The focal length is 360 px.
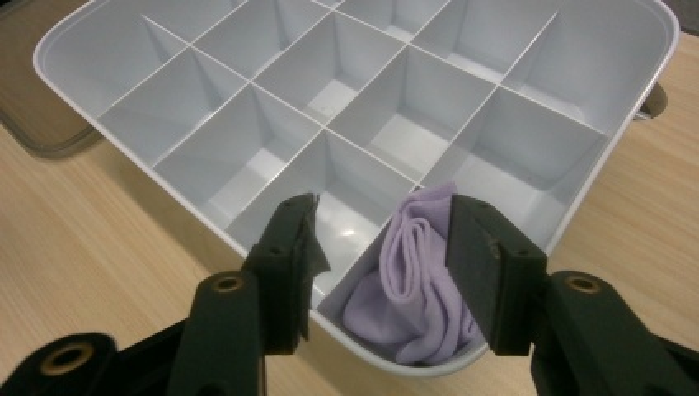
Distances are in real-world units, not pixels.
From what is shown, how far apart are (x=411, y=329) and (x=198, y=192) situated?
163 mm

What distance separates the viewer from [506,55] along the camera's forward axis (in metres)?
0.26

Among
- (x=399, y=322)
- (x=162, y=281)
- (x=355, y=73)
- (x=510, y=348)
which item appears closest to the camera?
(x=510, y=348)

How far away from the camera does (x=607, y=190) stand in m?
0.23

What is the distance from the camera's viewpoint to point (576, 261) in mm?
209

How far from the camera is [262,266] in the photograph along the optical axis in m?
0.07

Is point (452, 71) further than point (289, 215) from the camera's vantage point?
Yes

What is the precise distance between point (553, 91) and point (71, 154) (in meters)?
0.37

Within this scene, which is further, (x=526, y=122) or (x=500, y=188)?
(x=500, y=188)

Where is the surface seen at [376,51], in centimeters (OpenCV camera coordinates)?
(1.9, -10.0, 24.6)

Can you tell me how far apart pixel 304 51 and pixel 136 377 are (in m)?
0.23

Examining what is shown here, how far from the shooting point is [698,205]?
217 millimetres

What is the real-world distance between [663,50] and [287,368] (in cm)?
25.7

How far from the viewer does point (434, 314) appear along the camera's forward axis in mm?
144

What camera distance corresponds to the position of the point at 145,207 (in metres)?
0.25

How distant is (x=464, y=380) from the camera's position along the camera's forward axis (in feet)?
0.61

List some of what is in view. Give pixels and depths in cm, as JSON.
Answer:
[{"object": "folded lilac cloth", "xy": [412, 289], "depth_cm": 14.3}]

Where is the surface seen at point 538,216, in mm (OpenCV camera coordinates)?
(112, 11, 212)
